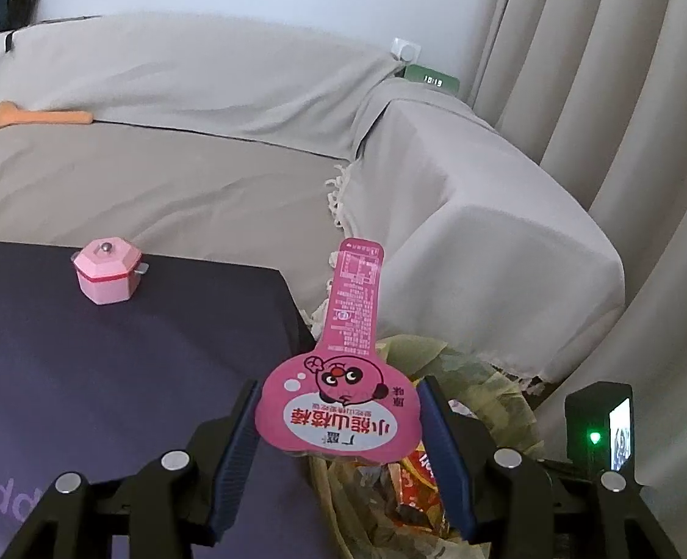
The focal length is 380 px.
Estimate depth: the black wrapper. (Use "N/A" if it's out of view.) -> N/A
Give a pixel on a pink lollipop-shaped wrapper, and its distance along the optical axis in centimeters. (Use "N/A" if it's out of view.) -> column 342, row 398, 10.9 cm
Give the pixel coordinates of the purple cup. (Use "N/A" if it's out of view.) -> N/A
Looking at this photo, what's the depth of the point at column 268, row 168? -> 69.5 cm
